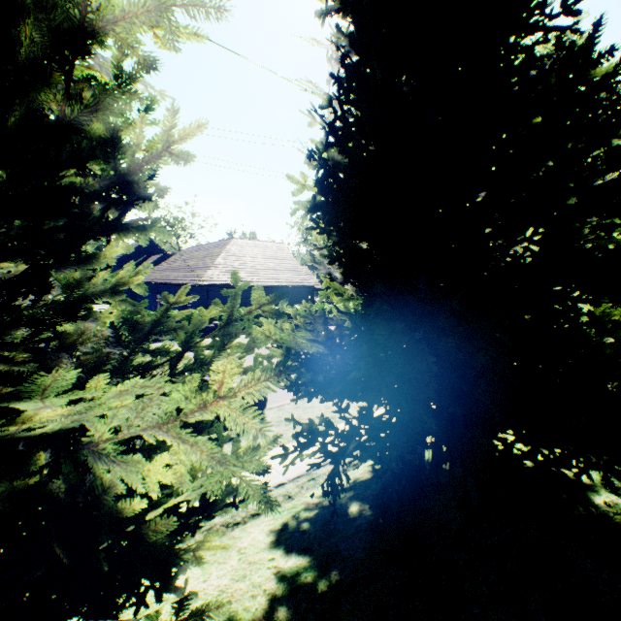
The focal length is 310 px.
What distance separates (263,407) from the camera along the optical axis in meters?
8.54

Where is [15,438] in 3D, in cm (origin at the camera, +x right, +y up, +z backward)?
(-125, -54, -131)

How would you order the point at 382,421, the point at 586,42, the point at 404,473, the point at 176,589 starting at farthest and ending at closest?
the point at 382,421 > the point at 404,473 > the point at 586,42 > the point at 176,589

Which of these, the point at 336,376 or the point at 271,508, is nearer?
the point at 271,508

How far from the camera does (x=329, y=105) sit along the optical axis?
4305 mm

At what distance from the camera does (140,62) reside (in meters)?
1.37

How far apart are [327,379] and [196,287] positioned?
2109 cm

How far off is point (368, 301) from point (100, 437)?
4.44m

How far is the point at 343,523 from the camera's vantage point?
442 centimetres

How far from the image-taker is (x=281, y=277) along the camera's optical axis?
27.9 metres

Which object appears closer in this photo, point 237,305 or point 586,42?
point 237,305

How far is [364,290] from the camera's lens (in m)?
4.98

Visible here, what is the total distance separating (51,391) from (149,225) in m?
1.72

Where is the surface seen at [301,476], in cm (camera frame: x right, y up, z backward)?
(-18, -320, -597)

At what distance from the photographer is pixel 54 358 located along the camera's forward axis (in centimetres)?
173

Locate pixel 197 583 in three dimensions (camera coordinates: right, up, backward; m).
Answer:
(-1.39, -3.35, -3.81)

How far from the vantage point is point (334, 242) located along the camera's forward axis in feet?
16.3

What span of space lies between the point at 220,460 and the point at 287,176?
5560mm

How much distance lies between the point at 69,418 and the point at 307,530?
4196mm

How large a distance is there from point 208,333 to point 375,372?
18325 mm

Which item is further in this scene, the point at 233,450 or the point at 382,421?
the point at 382,421

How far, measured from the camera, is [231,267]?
25.9 meters

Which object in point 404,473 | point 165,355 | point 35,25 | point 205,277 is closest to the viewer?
point 35,25
